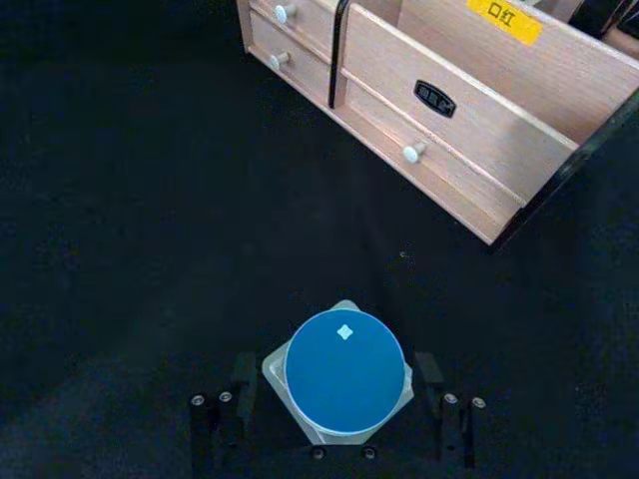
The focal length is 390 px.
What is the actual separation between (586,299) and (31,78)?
0.460 meters

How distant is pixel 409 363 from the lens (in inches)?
9.00

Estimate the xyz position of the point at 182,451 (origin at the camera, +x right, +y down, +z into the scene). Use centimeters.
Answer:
(-7.0, 11.0, 20.2)

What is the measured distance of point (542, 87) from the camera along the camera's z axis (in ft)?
0.787

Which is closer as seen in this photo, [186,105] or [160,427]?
[160,427]

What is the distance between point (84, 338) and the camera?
0.229 m

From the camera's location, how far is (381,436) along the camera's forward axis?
212 mm

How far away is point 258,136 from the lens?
1.012 feet

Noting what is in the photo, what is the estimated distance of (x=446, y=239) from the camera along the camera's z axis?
0.880 ft

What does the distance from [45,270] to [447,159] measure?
0.273m

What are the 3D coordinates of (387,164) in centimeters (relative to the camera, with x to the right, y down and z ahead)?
(5.4, -5.8, 29.9)

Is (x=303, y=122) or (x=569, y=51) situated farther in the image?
(x=303, y=122)

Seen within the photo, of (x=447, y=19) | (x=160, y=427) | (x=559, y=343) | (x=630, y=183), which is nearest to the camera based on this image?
(x=160, y=427)

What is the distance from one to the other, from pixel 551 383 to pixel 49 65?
0.454 m

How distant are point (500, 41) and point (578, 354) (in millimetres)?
198

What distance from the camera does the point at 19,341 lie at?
227mm

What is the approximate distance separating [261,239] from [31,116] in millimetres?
220

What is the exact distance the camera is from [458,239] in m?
0.269

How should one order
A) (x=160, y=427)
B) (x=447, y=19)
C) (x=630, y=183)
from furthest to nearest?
(x=630, y=183) → (x=447, y=19) → (x=160, y=427)

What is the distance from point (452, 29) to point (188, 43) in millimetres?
236

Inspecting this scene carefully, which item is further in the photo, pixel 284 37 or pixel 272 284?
pixel 284 37

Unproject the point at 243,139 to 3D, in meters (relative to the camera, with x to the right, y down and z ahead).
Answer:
(-0.058, -0.079, 0.307)

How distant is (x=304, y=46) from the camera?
29.8cm
